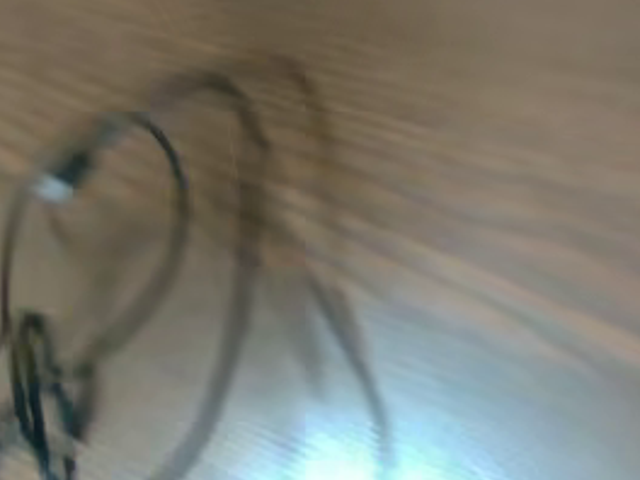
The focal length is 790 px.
**Out of the spot at pixel (40, 64) and the spot at pixel (321, 166), which is closer in?**
spot at pixel (321, 166)

**Who's farther from the camera here, the spot at pixel (527, 437) or the spot at pixel (250, 301)?**
spot at pixel (250, 301)

**Out of the spot at pixel (30, 64) and the spot at pixel (272, 415), which is closer in?**
spot at pixel (272, 415)

